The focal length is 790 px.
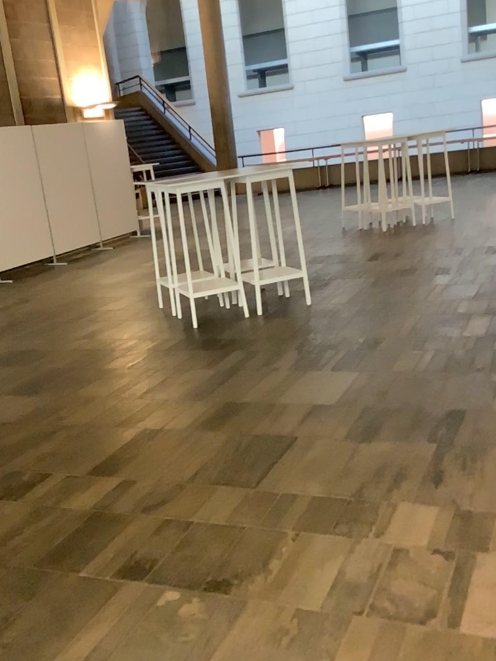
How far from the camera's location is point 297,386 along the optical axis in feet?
15.1

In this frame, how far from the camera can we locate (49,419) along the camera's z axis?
445 cm

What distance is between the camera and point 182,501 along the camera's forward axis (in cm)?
331

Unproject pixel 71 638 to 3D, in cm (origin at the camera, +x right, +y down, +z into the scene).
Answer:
(-56, 97, 244)

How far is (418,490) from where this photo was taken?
319cm

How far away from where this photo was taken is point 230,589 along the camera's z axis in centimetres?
263

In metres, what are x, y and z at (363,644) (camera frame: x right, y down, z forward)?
(0.34, 0.92, 2.28)

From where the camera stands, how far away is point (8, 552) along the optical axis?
3.01 m

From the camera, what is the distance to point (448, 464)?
3402mm

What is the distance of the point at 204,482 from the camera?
3467mm

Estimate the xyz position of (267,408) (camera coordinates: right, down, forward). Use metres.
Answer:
(0.11, 0.43, 4.30)

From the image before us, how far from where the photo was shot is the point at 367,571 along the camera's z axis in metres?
2.65

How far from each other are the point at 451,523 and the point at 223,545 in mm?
848

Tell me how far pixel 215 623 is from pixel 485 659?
2.64 feet
